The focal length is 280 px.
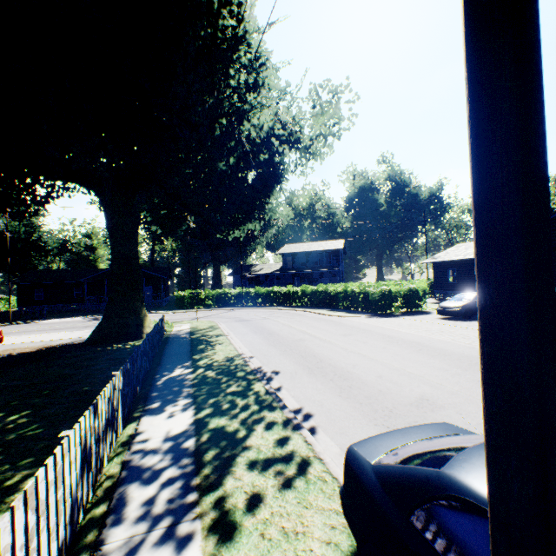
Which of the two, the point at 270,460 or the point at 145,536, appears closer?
the point at 145,536

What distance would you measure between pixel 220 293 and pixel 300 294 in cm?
1035

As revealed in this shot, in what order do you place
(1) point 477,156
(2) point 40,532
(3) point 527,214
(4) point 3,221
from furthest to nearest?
(4) point 3,221 → (2) point 40,532 → (1) point 477,156 → (3) point 527,214

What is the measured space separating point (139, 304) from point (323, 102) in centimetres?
1759

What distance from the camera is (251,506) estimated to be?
3662 mm

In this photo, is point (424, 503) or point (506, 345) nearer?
point (506, 345)

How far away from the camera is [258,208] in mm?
18281

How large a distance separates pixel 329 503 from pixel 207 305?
33.3 meters

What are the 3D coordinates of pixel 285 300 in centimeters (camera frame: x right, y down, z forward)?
(89, 267, 3356)

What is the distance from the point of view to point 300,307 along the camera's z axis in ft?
96.8

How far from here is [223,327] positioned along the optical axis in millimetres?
19688

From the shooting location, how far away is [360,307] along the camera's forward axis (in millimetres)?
24219

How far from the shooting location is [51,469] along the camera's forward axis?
293cm

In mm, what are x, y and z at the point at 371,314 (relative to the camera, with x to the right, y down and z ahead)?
(7244, 2864, 21562)

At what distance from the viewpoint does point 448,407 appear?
20.7ft

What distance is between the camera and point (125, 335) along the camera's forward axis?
16109 mm

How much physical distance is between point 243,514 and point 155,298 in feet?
156

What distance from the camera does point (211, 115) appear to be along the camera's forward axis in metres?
13.0

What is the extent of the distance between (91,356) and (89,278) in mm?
32473

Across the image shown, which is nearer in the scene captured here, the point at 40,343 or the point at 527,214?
the point at 527,214

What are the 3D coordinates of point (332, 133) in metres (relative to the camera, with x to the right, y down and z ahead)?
(3.90, -10.40, 19.98)

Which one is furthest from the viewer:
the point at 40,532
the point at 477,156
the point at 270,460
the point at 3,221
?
the point at 3,221

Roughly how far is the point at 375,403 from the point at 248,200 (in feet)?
48.1
